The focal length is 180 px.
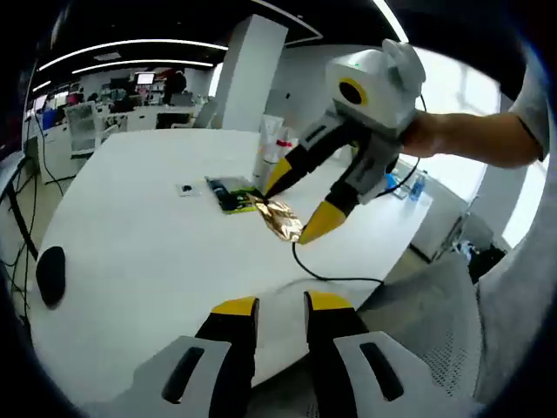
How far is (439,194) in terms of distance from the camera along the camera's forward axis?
1.504 m

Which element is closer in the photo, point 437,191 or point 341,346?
point 341,346

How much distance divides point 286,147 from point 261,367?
1.413ft

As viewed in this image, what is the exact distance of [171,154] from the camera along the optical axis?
0.532m

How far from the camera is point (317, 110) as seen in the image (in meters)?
2.696

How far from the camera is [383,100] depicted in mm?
101

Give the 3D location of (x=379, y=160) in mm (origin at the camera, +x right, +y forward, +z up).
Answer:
(84, 139, 42)

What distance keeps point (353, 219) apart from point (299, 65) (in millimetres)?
3563

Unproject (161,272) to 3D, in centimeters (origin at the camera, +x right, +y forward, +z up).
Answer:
(-15.8, 19.5, -8.2)

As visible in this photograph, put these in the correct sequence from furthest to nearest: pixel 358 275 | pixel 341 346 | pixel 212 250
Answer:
pixel 358 275 → pixel 212 250 → pixel 341 346

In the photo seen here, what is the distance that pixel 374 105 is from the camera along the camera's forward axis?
110 millimetres

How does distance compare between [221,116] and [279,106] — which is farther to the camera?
[279,106]

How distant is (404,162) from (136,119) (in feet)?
10.655

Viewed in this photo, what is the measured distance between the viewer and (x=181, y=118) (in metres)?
2.141

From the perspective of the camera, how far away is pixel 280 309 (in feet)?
0.677

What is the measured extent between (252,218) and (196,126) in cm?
198.4

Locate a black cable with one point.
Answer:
(335, 277)

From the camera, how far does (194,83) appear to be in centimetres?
409.5
